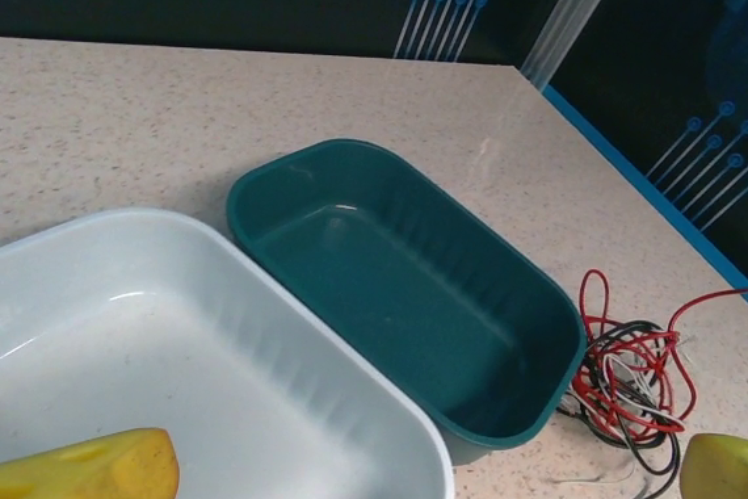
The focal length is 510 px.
To center the gripper on the white tray at (138,322), go left or right? Answer in JSON. Answer: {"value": "left"}
After going 50 cm forward, am I still short of the teal tray at (417,285)? Answer in JSON. Answer: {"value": false}
How far forward, along the gripper's axis, is the white tray at (138,322) from the tips of the jaws in centimeters? Answer in JSON. Answer: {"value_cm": 18.8}
how far left-right is the teal tray at (417,285) relative to the hand
Give it in centimeters. Answer in JSON. Use signs: + is right. Answer: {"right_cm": -0.8}
